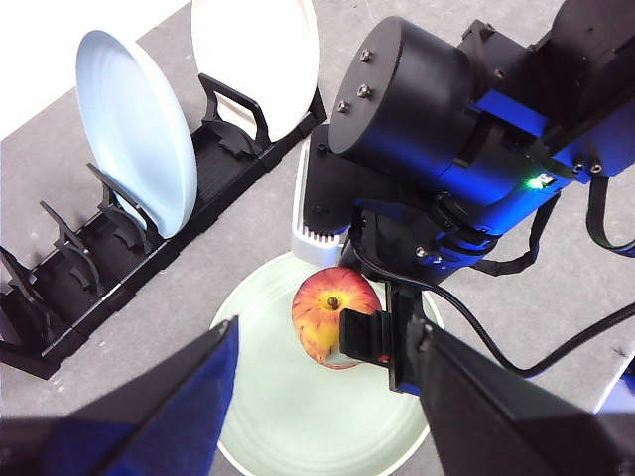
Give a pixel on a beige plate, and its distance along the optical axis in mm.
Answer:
[253,51], 501 mm

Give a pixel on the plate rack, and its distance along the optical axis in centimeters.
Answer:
[120,269], 46.7 centimeters

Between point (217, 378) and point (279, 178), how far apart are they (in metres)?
0.410

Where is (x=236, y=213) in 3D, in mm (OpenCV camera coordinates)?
(-96, -27, 491)

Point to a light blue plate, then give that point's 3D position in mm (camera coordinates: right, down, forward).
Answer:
[140, 130], at (-185, -109, 455)

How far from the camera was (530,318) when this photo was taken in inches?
14.32

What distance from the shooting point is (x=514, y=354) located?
35.2cm

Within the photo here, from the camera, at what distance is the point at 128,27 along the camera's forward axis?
741 mm

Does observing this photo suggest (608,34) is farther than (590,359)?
No

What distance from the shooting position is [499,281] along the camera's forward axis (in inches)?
15.19

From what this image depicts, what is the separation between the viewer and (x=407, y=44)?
0.158 meters

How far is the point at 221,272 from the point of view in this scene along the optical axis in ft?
1.488

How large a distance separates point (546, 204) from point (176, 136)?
282 mm

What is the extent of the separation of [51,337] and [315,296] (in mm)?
292

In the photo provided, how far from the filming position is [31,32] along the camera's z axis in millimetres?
648

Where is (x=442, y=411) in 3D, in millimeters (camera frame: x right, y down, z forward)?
(28, 41, 107)

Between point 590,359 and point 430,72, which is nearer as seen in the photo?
point 430,72

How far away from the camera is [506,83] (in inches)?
6.31

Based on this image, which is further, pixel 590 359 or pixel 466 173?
pixel 590 359

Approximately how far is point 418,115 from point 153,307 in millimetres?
368
